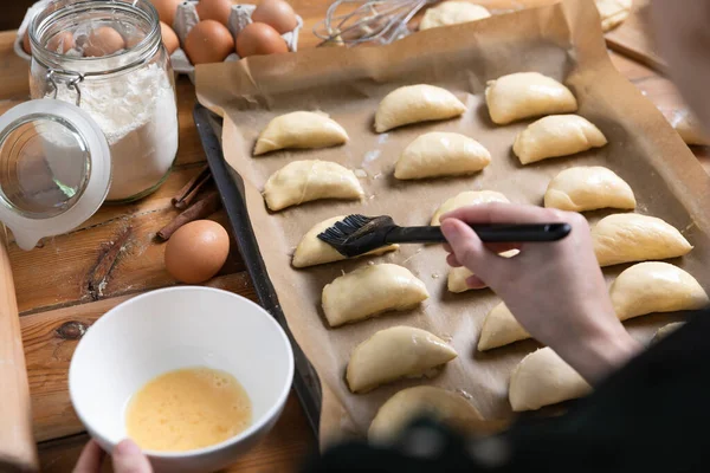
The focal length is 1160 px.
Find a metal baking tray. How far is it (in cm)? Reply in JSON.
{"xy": [255, 256], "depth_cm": 96.5}
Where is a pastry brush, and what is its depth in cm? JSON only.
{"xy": [392, 233], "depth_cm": 90.3}
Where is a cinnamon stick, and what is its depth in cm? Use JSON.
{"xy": [193, 213], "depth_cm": 100.7}
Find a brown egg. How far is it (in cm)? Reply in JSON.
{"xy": [197, 251], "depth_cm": 93.8}
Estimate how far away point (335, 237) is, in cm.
95.1
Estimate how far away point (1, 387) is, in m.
0.816
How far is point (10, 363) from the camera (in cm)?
83.5
